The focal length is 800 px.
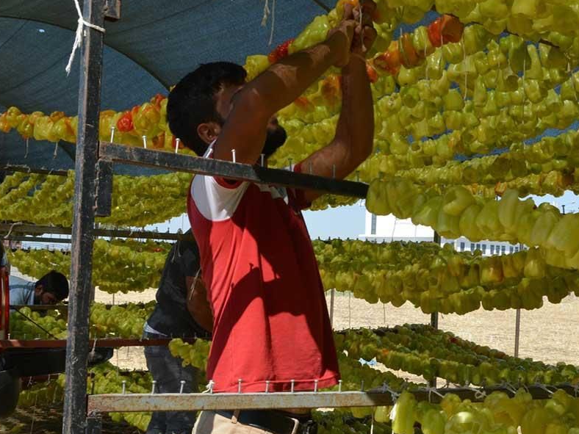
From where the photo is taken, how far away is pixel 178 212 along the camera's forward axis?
7929 mm

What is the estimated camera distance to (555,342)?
51.6 ft

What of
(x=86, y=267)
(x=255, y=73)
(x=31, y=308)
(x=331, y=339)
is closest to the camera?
(x=86, y=267)

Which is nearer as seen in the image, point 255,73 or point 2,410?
point 255,73

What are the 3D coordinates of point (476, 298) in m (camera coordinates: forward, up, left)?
(3.79, -0.39, -0.89)

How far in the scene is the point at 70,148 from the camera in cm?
1078

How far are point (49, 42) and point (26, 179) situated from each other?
167 cm

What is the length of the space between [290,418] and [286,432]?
0.04m

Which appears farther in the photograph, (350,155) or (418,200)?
(350,155)

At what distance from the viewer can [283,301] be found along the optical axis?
2.27 m

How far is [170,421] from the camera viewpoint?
4.69 m

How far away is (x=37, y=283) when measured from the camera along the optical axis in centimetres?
792

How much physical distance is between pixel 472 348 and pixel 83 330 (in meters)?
4.75

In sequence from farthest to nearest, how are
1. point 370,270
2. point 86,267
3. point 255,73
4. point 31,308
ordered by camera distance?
point 31,308 → point 370,270 → point 255,73 → point 86,267

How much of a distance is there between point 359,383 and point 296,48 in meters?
1.33

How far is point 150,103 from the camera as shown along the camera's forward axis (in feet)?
13.5

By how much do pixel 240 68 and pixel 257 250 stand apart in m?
0.60

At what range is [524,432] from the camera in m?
2.07

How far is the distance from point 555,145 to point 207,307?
190 cm

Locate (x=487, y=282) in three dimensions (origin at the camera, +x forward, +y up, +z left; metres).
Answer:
(3.16, -0.26, -0.79)

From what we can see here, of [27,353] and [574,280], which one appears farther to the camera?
[27,353]

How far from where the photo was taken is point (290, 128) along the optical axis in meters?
3.78

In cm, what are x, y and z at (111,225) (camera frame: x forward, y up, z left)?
(853, -9, 185)
